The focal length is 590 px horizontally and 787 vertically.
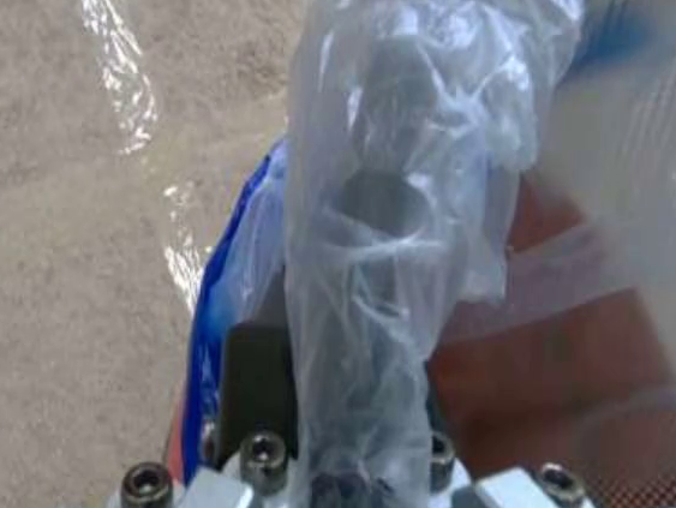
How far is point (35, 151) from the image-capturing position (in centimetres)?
43.9

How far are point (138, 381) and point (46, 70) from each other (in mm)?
212

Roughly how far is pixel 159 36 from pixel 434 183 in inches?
18.67

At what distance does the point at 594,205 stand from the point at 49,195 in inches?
14.98

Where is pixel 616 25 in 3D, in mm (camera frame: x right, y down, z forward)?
(77, -48, 182)

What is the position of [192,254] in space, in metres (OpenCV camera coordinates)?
(-0.116, 0.000, 0.464)

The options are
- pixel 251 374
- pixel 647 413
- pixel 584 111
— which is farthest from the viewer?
pixel 647 413

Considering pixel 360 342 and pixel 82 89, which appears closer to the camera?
pixel 360 342

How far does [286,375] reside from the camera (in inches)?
4.42

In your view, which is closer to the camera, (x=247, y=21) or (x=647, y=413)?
(x=647, y=413)

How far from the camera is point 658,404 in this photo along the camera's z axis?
8.53 inches

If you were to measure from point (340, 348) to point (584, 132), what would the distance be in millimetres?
135

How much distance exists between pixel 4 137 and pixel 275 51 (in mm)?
250

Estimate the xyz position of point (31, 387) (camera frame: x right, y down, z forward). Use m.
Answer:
(-0.213, 0.069, 0.383)

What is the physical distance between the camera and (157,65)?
1.670 feet

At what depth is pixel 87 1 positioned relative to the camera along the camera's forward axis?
1.645 ft

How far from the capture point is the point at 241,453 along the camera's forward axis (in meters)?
0.093

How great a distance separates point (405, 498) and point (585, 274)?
0.141 metres

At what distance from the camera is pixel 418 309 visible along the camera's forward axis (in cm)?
9.7

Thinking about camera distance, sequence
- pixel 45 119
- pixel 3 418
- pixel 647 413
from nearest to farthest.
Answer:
pixel 647 413
pixel 3 418
pixel 45 119

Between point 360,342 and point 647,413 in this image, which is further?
point 647,413

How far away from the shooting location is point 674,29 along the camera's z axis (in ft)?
0.585

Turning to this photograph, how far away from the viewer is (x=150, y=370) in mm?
421
